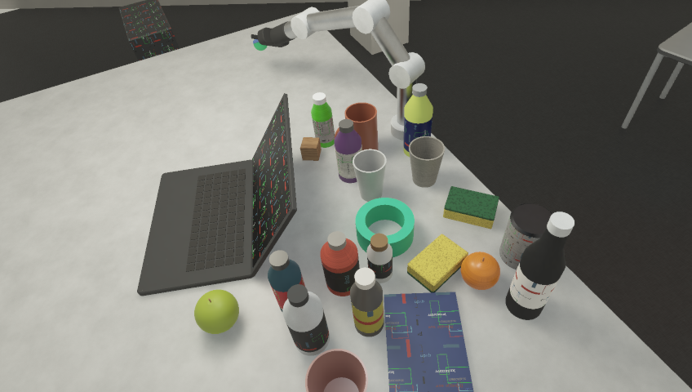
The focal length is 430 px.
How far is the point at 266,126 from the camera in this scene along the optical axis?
1.131 m

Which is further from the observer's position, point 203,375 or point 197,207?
point 197,207

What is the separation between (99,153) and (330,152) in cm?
60.2

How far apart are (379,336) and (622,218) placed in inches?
65.68

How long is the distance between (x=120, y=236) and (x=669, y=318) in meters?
1.847

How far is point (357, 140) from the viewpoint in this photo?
899 millimetres

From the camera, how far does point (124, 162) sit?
108.4 cm

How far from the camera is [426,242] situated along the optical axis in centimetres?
84.9

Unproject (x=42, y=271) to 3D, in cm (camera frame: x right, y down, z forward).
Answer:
(-61.7, 15.3, 87.8)

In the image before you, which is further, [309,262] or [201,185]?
[201,185]

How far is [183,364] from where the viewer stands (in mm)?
725

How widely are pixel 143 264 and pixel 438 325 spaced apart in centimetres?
57.7

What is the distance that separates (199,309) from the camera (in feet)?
2.362

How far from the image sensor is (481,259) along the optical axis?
0.742m

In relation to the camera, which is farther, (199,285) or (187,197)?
(187,197)

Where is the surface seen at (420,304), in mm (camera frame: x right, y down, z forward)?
(130, 188, 752)

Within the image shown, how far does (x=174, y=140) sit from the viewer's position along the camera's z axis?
3.696ft
